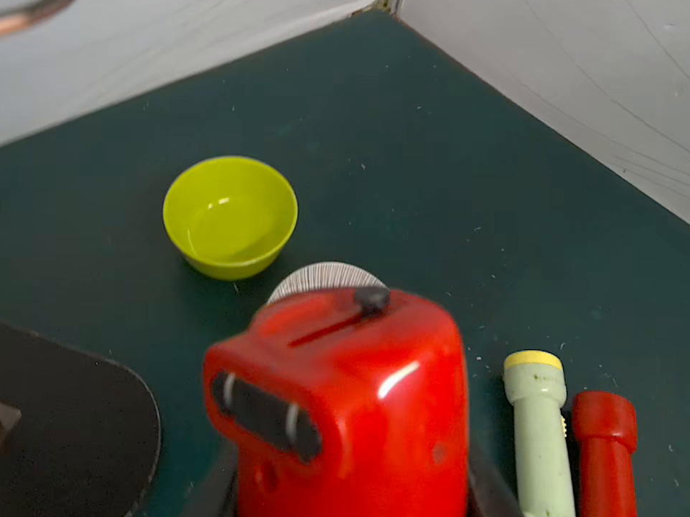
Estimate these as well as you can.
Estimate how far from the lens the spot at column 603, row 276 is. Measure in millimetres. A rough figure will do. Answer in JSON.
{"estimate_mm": 511}

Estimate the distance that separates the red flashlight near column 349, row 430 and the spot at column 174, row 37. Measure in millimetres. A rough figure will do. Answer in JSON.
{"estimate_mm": 584}

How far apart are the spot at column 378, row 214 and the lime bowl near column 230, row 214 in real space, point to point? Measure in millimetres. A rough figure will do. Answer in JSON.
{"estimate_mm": 152}

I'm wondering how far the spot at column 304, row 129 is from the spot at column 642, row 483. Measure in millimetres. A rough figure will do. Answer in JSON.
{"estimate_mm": 443}

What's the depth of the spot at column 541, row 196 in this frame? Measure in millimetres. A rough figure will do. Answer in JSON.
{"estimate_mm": 563}

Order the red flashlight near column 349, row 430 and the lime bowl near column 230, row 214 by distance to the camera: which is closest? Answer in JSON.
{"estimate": "red flashlight"}

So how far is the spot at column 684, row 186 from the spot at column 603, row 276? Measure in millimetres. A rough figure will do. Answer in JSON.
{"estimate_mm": 233}

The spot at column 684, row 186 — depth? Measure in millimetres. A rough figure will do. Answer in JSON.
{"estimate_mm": 625}

